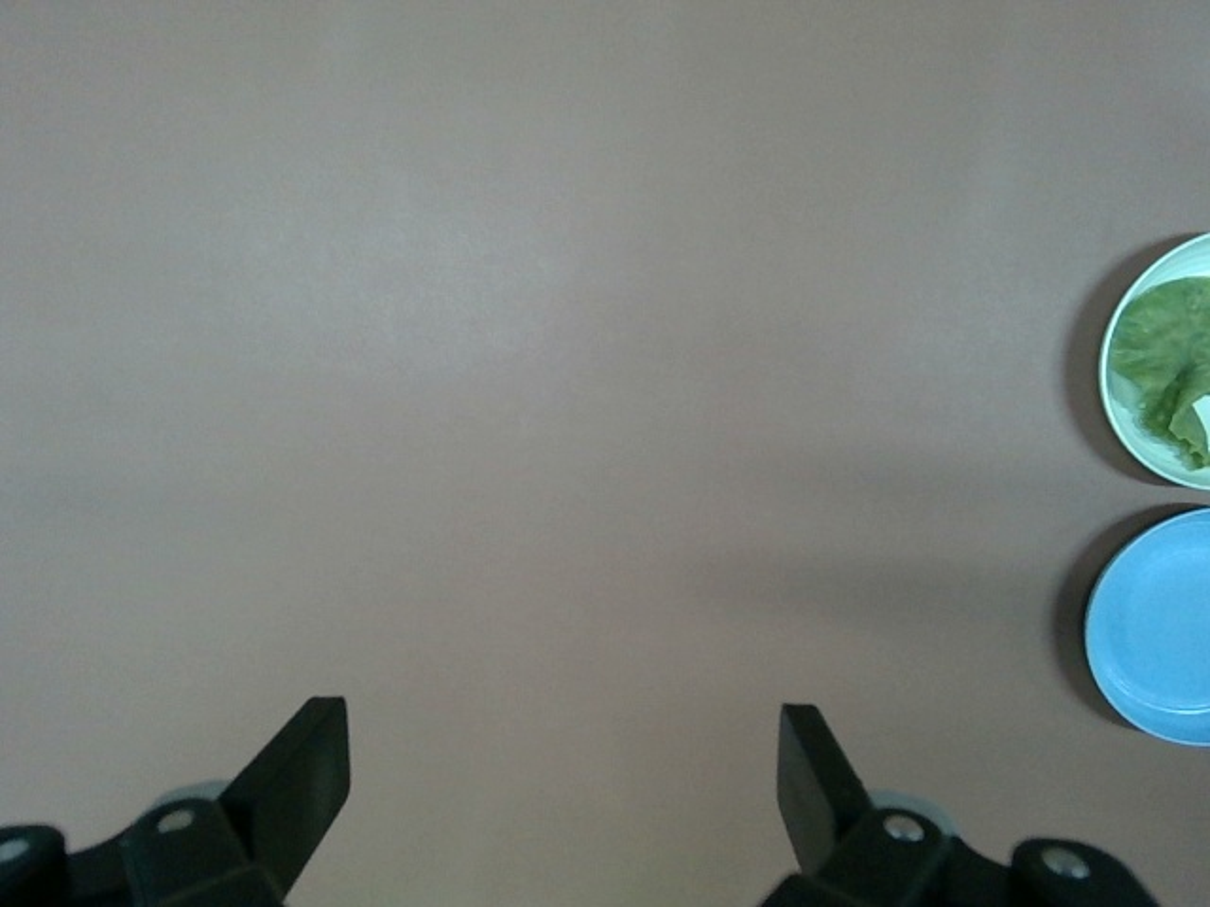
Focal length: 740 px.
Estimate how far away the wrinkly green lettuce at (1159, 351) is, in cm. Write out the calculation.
True span ≈ 11.9 cm
Opposite edges: (1159, 286), (1159, 439)
Apparent span = 439 - 286 = 153 px
Distance = focal length · true span / apparent span = 740 · 11.9 / 153 = 57.6 cm
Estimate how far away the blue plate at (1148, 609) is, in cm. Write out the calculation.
True span ≈ 16.7 cm
Opposite edges: (1147, 531), (1147, 730)
Apparent span = 730 - 531 = 199 px
Distance = focal length · true span / apparent span = 740 · 16.7 / 199 = 62.1 cm
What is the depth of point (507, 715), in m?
0.642
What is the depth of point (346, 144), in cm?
58.4
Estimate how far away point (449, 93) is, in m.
0.575
